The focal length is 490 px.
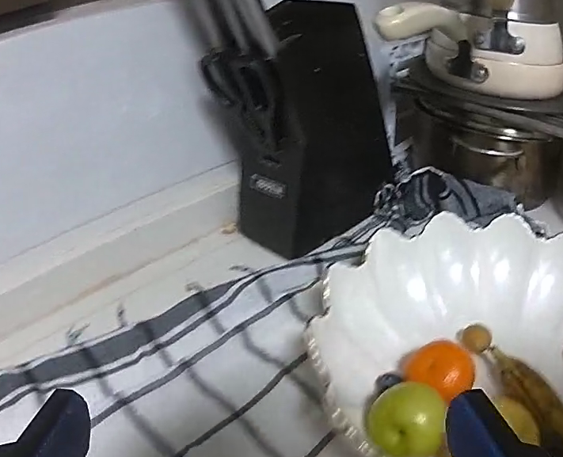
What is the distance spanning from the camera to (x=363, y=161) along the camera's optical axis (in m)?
0.475

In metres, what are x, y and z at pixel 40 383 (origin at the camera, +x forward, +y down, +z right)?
(0.339, 0.121, -0.191)

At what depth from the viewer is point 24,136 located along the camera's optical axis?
1.180ft

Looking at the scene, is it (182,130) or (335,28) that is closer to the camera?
(335,28)

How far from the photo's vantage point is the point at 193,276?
1.492 ft

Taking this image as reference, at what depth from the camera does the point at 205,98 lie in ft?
1.538

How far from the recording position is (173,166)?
47.7 cm

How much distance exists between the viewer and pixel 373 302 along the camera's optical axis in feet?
1.182

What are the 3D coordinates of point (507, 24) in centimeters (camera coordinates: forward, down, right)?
(43.9, -21.6, 23.5)

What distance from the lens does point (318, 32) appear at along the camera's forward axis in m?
0.376

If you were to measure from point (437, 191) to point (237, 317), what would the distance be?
0.815 feet

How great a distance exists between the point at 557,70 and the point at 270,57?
332 mm

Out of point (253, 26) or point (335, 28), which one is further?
point (335, 28)

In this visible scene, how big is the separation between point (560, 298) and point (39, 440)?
15.76 inches

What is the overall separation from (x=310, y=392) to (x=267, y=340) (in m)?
0.061

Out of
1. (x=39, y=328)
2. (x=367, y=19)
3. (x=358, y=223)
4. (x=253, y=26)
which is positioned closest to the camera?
(x=253, y=26)

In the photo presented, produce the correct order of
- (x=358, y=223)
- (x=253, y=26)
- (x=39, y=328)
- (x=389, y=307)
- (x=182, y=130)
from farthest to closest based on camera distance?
(x=358, y=223), (x=182, y=130), (x=39, y=328), (x=389, y=307), (x=253, y=26)

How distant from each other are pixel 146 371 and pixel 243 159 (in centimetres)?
22.3

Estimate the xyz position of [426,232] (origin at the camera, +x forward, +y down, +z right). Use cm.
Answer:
(39.0, 0.2, 12.0)

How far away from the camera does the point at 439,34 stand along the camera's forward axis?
1.670ft

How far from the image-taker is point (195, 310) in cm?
40.1

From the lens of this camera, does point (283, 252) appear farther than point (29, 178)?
Yes

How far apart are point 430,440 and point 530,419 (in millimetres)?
61
